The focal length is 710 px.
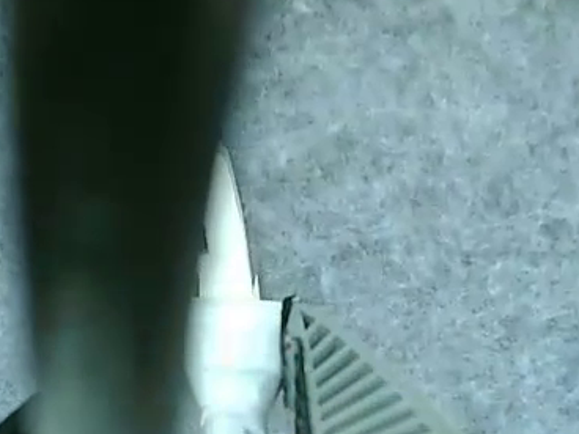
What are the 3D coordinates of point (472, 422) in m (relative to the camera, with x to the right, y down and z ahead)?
(0.048, 0.054, 0.190)

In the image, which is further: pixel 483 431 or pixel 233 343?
pixel 483 431

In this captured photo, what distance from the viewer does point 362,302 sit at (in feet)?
0.584

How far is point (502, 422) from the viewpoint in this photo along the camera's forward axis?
191mm

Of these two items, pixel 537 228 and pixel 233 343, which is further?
pixel 537 228

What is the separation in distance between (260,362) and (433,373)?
7.5 centimetres

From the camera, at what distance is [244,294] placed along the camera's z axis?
0.436 feet

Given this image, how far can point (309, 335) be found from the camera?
120mm

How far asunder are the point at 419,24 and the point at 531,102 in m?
0.031

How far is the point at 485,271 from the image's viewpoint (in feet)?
0.577

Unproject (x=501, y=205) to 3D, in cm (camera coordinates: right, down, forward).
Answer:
(4.9, -0.3, 17.0)

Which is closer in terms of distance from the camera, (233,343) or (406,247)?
(233,343)

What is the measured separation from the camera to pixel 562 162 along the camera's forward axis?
0.547 ft

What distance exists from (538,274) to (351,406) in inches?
3.62

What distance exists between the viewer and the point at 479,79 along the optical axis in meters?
0.160

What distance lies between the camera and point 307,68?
0.519 feet

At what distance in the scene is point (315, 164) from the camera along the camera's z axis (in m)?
0.166

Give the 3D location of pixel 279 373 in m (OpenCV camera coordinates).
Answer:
(-0.002, 0.028, 0.125)

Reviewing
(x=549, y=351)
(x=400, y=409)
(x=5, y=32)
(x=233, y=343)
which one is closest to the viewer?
(x=400, y=409)

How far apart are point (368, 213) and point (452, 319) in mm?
36

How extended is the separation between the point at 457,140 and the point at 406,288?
0.124 ft

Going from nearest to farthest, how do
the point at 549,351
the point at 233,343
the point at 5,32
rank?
the point at 233,343
the point at 5,32
the point at 549,351
